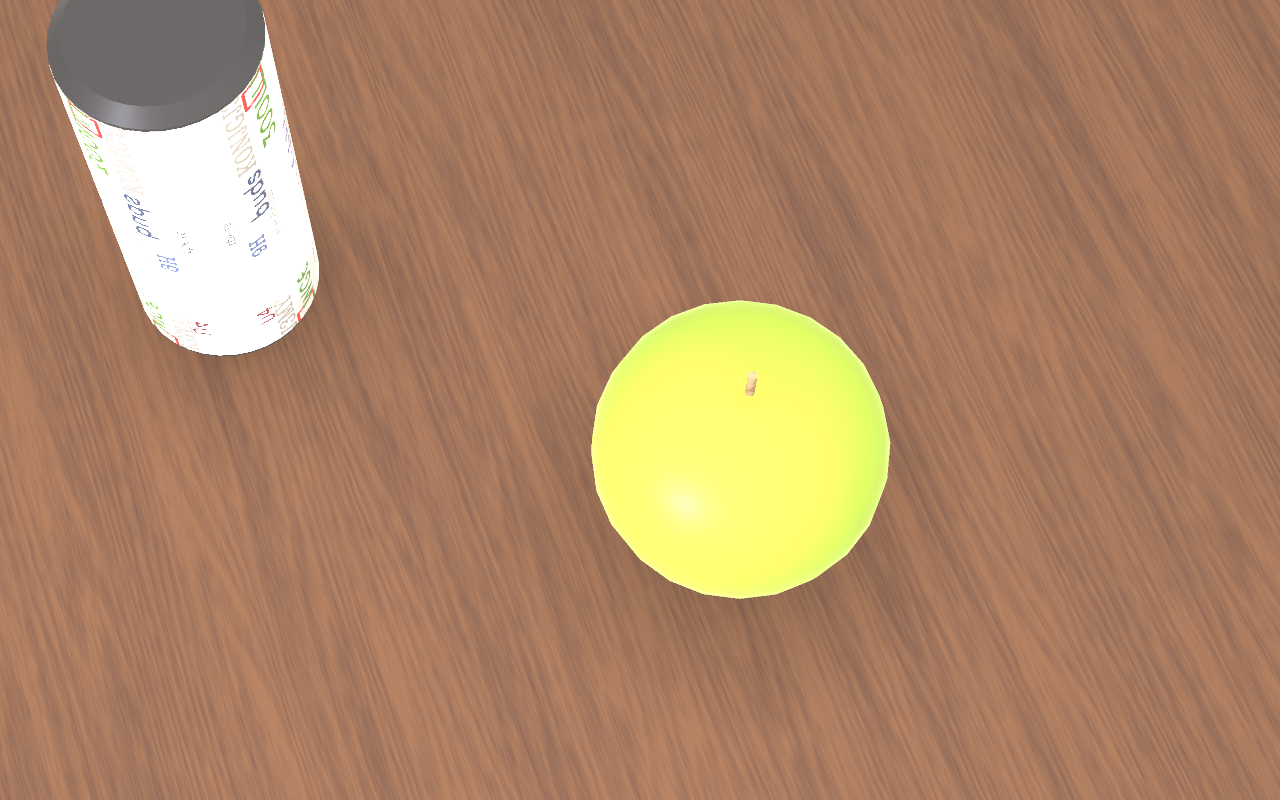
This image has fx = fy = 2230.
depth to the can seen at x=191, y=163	21.6in.
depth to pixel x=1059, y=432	25.5in.
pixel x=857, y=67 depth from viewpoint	27.5in.
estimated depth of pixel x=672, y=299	26.1in.
